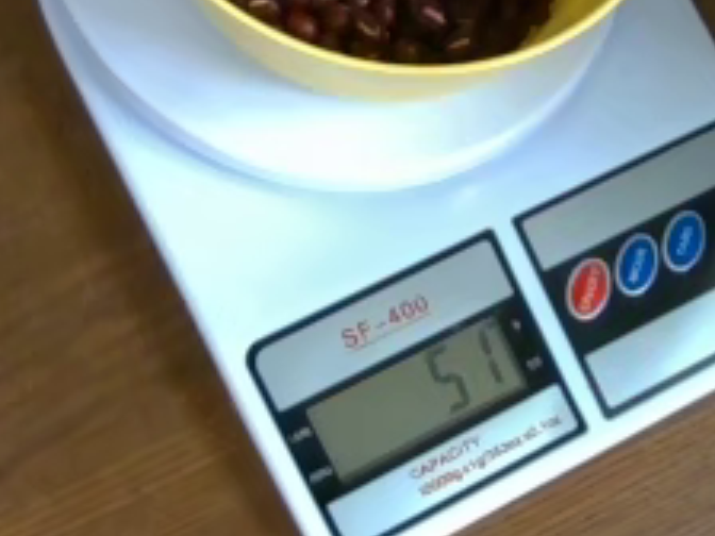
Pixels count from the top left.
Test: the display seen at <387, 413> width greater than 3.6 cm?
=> No
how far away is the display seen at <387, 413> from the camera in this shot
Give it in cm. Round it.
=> Approx. 25 cm
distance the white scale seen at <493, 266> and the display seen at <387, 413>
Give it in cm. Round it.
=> Approx. 4 cm
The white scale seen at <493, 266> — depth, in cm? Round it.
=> Approx. 26 cm
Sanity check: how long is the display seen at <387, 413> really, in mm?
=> Approx. 51 mm
